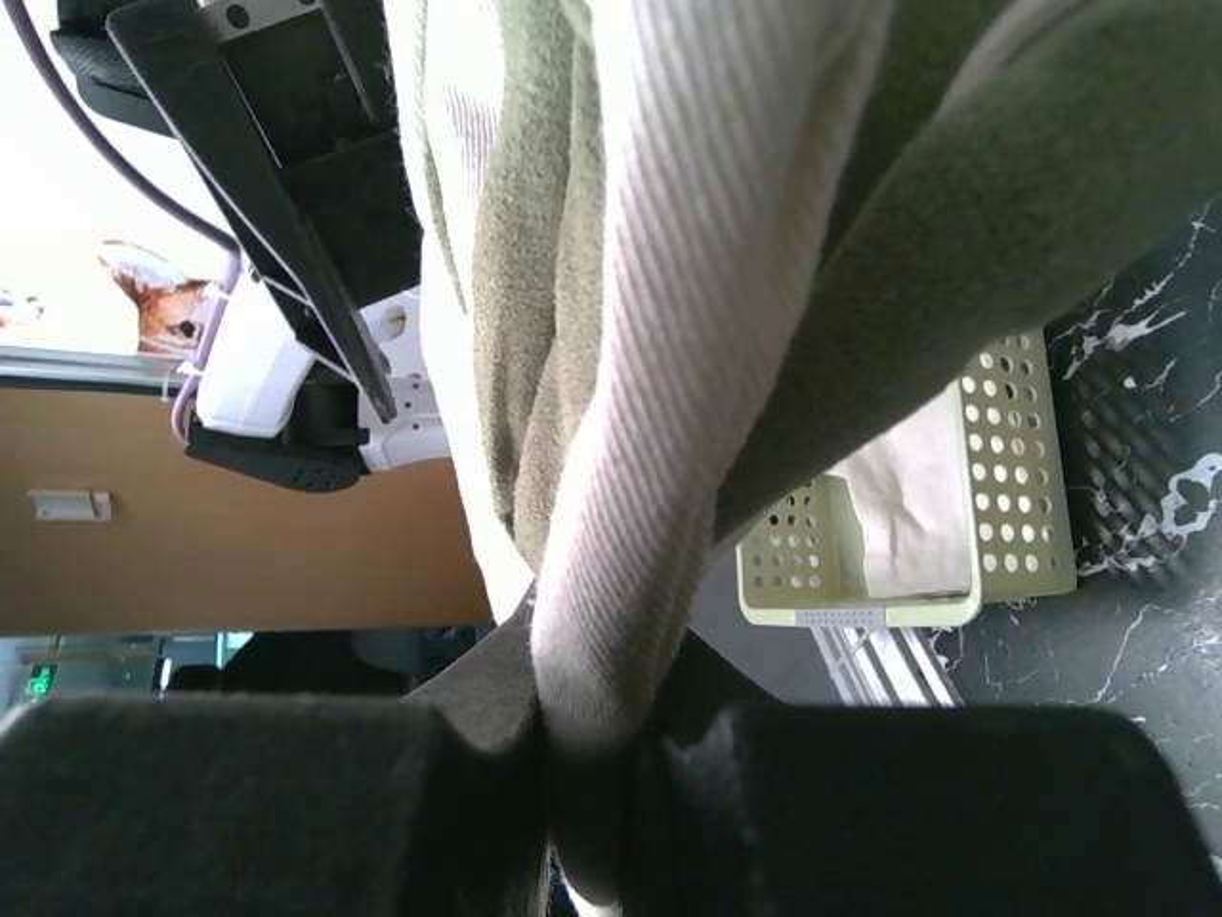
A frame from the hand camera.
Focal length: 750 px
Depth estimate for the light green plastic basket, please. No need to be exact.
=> 529 mm
